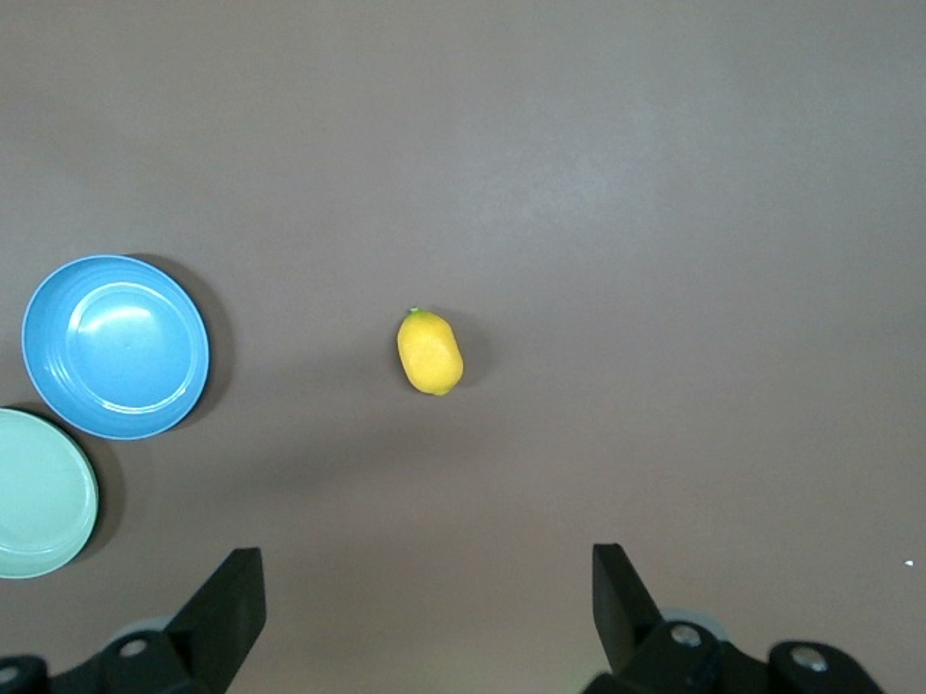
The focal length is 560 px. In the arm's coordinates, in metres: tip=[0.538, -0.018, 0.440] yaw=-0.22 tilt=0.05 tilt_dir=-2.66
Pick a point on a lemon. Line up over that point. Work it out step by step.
Lemon: at (428, 353)
Spot straight below the gripper: (469, 343)
Gap right in the image ≈ -0.037 m
Gap up in the image ≈ -0.001 m
Image right, in the arm's axes = (cos(yaw), sin(yaw)) = (cos(-0.22), sin(-0.22)) = (0.976, -0.218)
Image up, in the arm's axes = (-sin(yaw), cos(yaw)) = (0.218, 0.976)
Move = gap right × image right + gap up × image up = -0.037 × (0.976, -0.218) + (-0.001) × (0.218, 0.976) = (-0.036, 0.007) m
Goal = tip + move = (0.538, -0.018) + (-0.036, 0.007) = (0.502, -0.011) m
Length of the move = √((-0.036)² + 0.007²) = 0.037 m
Already lined up (within 0.02 m)? 0.037 ≥ 0.02, so no
